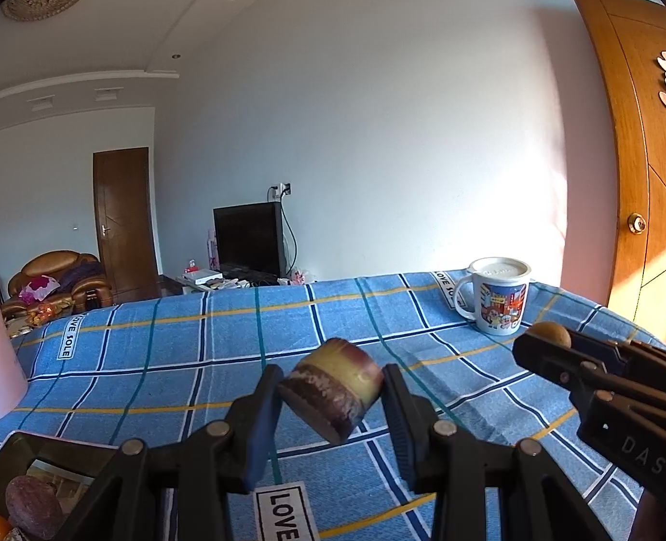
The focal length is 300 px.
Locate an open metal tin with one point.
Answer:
(6, 442)

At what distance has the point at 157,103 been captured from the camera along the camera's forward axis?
3233mm

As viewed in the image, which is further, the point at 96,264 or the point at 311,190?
the point at 96,264

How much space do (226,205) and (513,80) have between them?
2131mm

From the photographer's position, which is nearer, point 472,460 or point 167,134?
point 472,460

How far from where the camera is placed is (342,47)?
49.27 inches

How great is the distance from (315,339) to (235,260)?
1.72m

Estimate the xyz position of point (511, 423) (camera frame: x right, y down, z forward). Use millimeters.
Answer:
(158, 129, 197)

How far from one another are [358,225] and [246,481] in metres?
1.42

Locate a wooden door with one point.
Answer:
[653, 160]

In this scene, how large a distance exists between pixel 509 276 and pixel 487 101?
931 millimetres

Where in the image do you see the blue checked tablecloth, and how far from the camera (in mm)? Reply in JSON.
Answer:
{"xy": [185, 354], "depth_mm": 328}

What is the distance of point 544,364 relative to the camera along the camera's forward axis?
0.11m

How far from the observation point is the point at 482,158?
979 mm

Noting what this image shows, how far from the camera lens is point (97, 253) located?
306.9 cm

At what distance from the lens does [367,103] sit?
125.3 cm

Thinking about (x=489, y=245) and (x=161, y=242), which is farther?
(x=161, y=242)

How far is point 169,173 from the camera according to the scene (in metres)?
3.12

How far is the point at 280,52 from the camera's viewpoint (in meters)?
1.54

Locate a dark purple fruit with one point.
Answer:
(33, 501)

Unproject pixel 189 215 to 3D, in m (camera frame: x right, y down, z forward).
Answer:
(-1.499, -0.602, 2.816)
